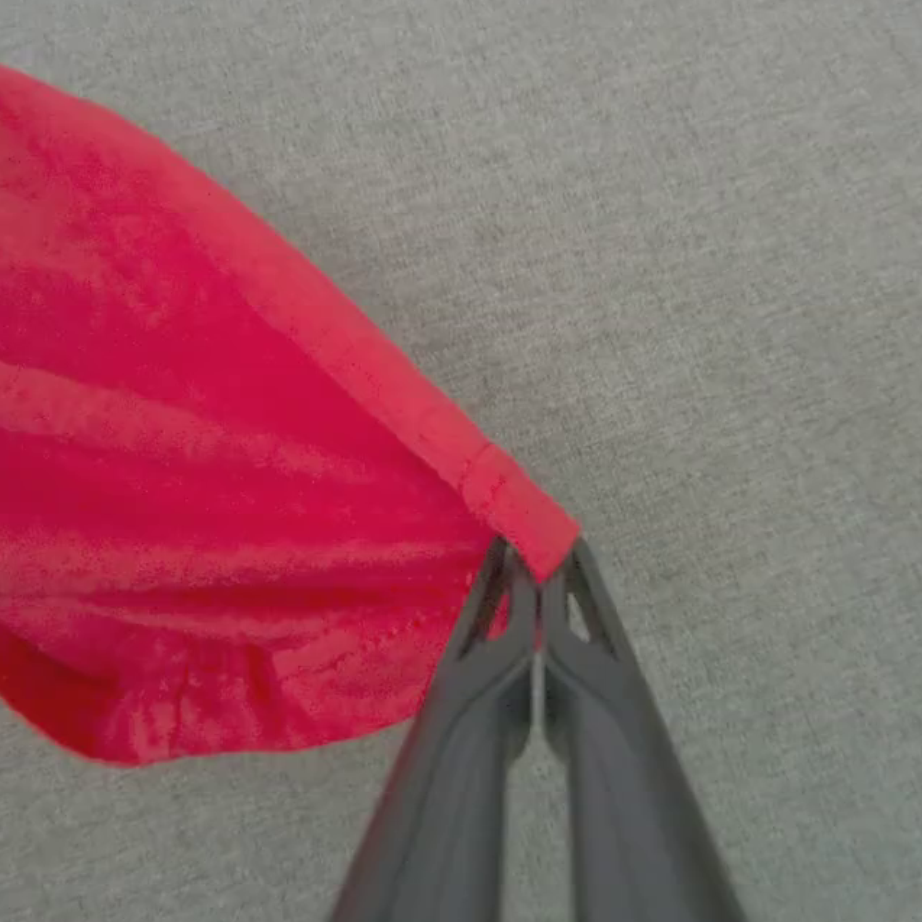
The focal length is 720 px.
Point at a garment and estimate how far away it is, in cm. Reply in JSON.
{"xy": [49, 397], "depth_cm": 13.7}
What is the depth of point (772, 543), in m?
0.148
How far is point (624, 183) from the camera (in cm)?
18.0
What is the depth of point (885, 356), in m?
0.159
